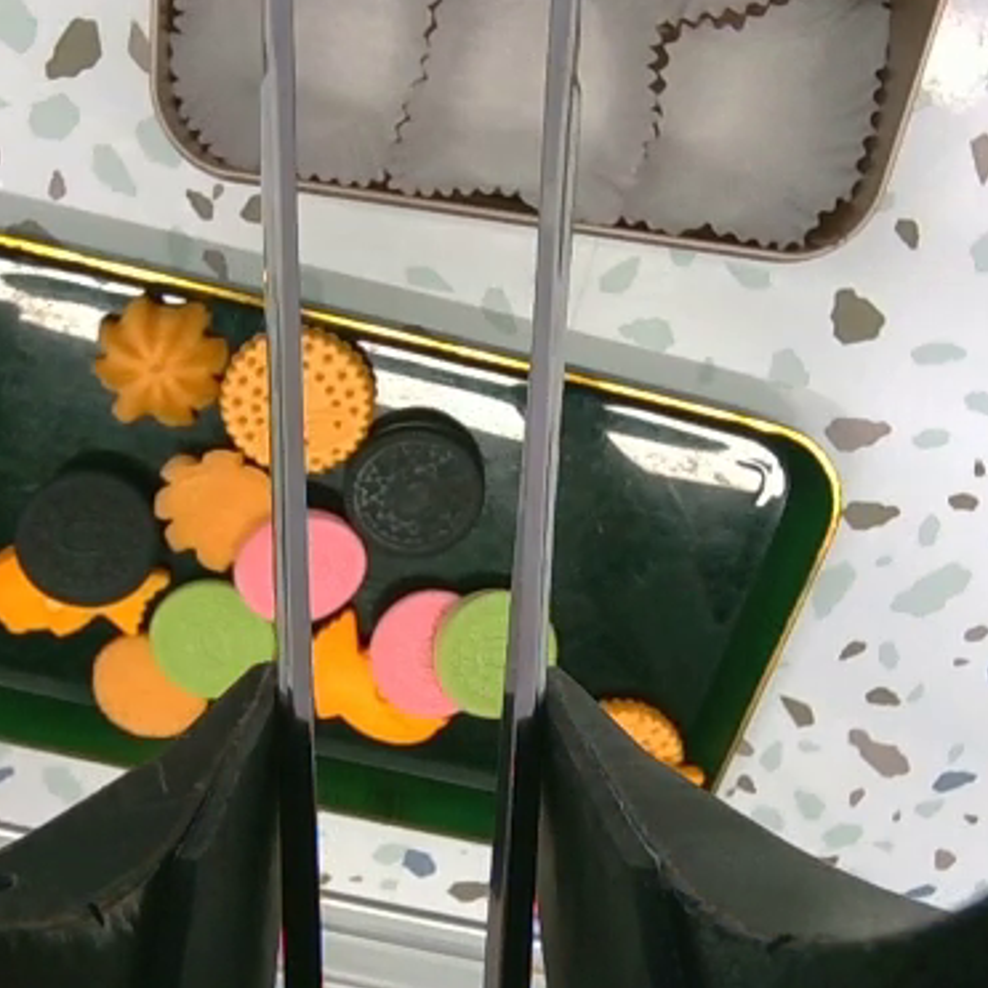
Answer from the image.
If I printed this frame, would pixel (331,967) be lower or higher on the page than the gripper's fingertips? Lower.
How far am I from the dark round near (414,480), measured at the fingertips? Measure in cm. 19.4 cm.
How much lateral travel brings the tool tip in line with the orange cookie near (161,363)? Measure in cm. Left by 7.9 cm.
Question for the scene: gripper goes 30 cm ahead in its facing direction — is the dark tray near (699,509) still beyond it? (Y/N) N.
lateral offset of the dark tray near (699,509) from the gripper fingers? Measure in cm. Right by 9.5 cm.
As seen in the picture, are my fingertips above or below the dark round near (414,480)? Below.
